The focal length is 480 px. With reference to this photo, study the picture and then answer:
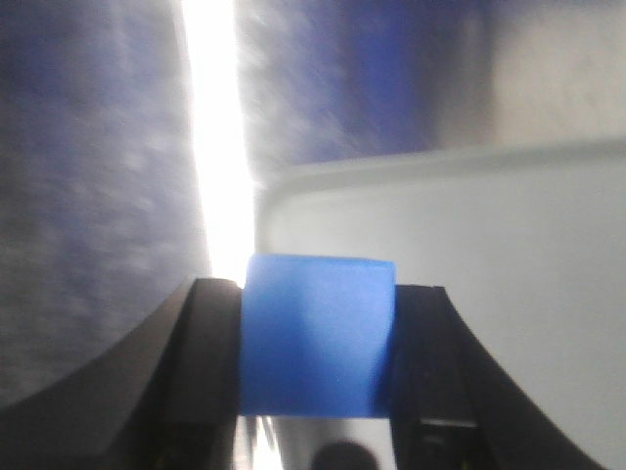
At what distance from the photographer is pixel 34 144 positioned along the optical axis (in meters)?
0.261

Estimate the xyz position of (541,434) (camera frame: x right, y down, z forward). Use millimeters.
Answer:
(34, 32, 70)

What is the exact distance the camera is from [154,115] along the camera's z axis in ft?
0.912

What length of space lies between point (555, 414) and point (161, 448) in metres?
0.234

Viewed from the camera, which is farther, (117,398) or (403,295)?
(403,295)

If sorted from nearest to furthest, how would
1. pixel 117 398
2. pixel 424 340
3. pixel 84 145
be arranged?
pixel 117 398
pixel 424 340
pixel 84 145

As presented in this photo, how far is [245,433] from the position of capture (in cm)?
23.3

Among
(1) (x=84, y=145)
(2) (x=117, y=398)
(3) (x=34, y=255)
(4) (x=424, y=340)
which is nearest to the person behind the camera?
(2) (x=117, y=398)

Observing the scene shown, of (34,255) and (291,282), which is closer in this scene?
(291,282)

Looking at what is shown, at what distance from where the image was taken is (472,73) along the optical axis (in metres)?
0.318

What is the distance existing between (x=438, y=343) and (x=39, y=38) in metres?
0.292

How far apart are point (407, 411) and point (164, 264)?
0.191 meters

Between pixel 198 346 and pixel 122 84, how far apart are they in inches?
9.08

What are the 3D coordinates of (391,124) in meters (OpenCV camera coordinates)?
(0.055, -0.055, 0.297)

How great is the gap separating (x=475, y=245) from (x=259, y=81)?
6.25 inches

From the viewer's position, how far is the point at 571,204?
28.4 cm

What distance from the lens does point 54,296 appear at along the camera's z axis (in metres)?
0.236

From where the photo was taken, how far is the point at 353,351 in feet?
0.329

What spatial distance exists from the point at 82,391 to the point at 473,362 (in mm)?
65

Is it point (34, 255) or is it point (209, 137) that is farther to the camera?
point (209, 137)

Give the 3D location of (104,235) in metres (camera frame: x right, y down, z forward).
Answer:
(-0.101, 0.011, 0.250)

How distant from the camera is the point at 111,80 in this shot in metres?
0.281

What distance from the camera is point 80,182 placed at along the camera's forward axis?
10.14 inches
